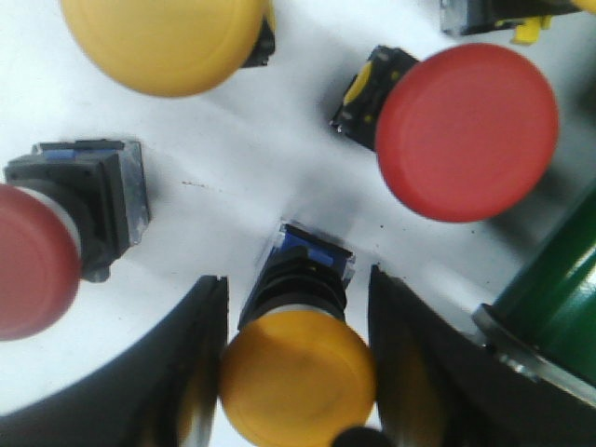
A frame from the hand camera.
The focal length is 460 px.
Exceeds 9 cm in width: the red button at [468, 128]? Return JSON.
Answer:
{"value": false}
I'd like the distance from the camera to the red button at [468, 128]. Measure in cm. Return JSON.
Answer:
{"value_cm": 9.5}
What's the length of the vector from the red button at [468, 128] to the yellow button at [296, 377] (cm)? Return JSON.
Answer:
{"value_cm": 6.8}
